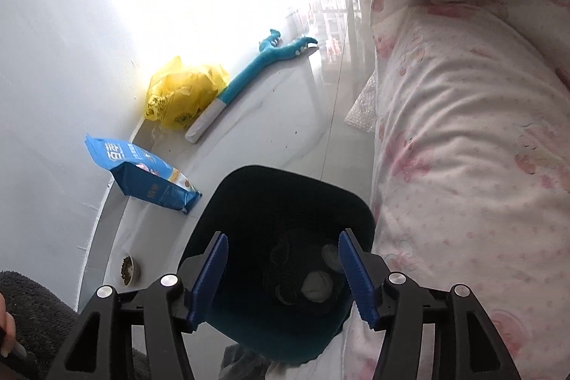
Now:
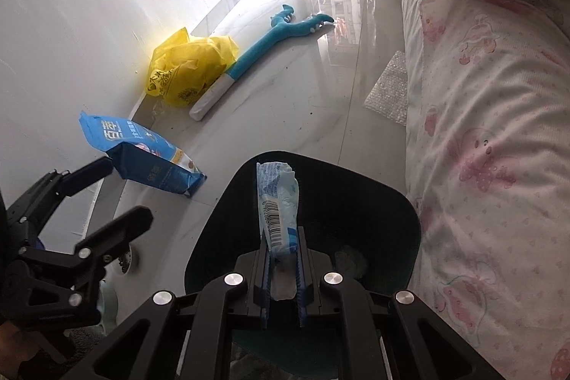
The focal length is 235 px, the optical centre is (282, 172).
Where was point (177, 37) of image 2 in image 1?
[172, 65]
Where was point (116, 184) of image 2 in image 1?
[119, 201]
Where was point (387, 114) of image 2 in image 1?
[367, 129]
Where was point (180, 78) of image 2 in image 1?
[176, 103]
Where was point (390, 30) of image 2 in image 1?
[371, 47]
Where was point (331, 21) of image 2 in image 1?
[315, 43]
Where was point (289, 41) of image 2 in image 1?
[277, 64]
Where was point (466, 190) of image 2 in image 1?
[396, 183]
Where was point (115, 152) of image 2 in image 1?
[118, 171]
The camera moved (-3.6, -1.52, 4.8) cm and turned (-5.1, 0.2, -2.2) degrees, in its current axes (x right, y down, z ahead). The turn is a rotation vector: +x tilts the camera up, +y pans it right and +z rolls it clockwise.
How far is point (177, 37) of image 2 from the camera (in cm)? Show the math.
Match in image 1: (172, 65)
Lens distortion: too large to triangulate
Depth ≈ 65.9 cm
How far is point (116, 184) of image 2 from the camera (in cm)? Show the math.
Match in image 1: (119, 201)
Lens distortion: too large to triangulate
Depth ≈ 68.4 cm
